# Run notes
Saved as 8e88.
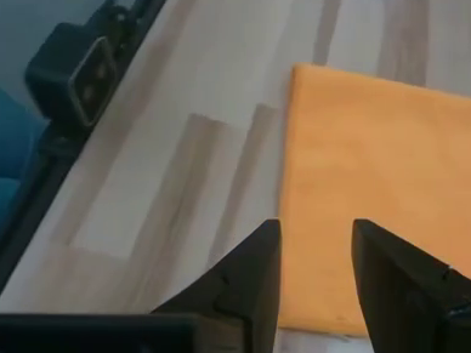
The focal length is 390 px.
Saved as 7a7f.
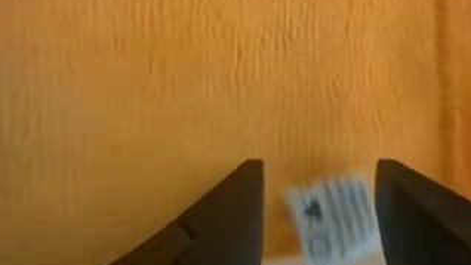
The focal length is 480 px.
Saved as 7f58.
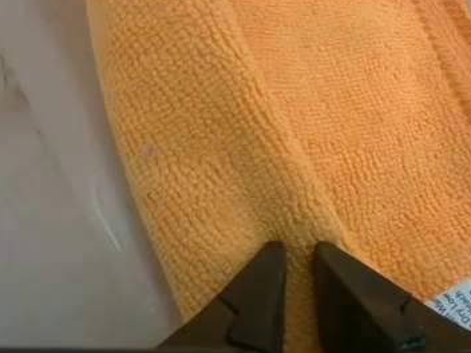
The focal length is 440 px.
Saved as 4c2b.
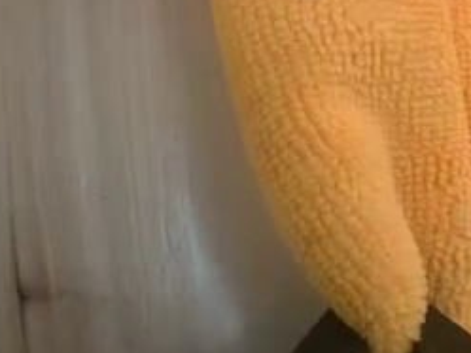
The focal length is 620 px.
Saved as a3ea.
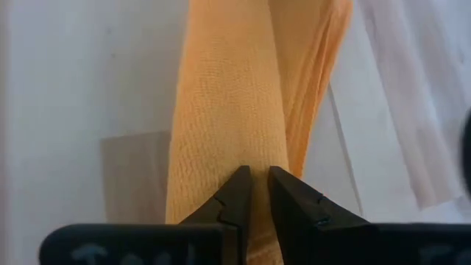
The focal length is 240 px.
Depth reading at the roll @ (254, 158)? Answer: Around 4.1 inches
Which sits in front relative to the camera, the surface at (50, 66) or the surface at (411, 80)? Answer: The surface at (50, 66)
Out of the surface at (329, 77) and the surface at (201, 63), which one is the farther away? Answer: The surface at (329, 77)
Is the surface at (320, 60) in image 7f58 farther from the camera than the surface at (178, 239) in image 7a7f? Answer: Yep
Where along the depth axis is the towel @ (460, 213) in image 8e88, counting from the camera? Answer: Around 10.8 inches
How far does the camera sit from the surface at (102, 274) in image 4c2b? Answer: Around 3.7 inches
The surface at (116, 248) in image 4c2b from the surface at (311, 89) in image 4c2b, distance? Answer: Around 1.6 inches
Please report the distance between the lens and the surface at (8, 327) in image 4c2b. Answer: Around 3.5 inches
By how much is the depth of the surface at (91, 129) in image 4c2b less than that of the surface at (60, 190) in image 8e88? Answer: 6.0 inches
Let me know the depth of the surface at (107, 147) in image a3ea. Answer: Around 4.2 inches
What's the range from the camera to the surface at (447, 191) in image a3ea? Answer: Around 6.3 inches
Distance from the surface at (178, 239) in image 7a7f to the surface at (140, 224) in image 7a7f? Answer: Around 2.0 inches
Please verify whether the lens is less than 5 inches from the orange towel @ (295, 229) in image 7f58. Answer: Yep
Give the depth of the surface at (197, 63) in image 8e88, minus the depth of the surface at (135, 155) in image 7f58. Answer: 7.5 inches
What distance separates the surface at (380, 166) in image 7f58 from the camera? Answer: Around 5.0 inches
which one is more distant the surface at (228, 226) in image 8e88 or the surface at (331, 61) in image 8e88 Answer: The surface at (331, 61) in image 8e88
